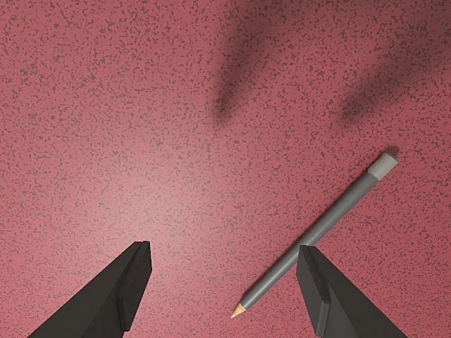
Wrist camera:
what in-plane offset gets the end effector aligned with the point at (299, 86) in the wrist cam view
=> right 37 mm, then up 54 mm
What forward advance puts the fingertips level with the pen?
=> 56 mm
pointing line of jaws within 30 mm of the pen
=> no
